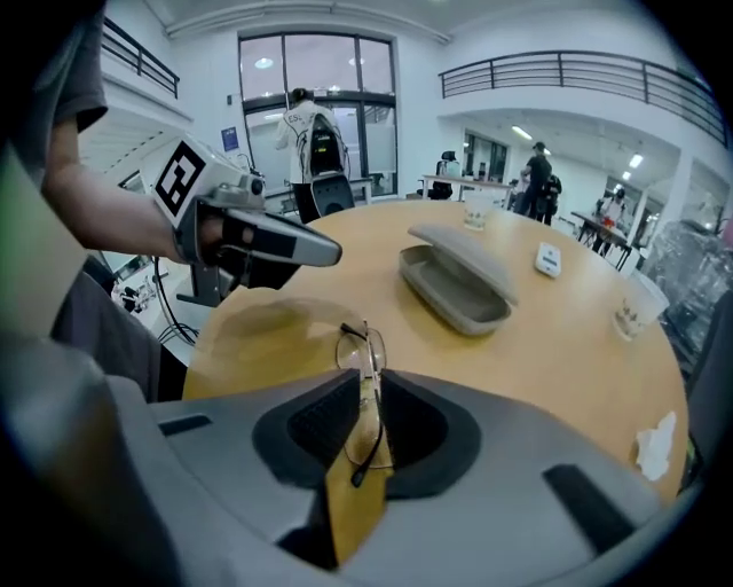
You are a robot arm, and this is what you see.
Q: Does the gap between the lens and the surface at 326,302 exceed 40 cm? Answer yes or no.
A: no
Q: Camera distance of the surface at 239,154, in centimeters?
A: 252.8
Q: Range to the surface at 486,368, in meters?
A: 0.133
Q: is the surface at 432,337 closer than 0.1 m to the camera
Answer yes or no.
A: no
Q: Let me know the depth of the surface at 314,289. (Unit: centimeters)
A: 23.8
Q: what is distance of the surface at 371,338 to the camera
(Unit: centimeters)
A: 17.1
